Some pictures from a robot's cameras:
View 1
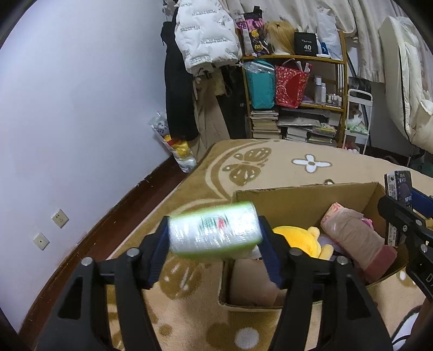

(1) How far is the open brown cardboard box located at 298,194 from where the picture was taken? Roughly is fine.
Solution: ~202 mm
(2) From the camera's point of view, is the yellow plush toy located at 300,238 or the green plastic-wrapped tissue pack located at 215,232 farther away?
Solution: the yellow plush toy
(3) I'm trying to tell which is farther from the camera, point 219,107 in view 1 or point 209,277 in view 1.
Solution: point 219,107 in view 1
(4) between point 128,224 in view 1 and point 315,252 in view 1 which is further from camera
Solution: point 128,224 in view 1
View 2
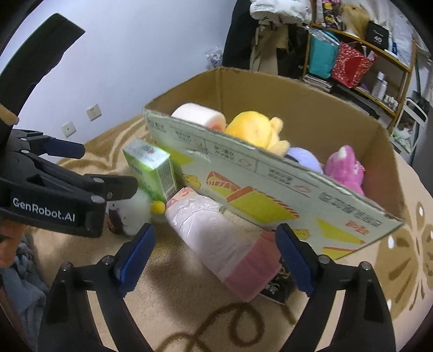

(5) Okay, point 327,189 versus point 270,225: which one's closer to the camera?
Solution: point 327,189
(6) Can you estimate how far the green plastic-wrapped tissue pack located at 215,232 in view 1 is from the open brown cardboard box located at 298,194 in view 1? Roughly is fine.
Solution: ~153 mm
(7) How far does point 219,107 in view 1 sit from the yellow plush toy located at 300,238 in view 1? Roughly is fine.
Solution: ~1030 mm
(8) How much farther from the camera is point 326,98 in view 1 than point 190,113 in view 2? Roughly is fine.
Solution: 700 mm
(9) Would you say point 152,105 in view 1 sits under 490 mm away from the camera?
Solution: no
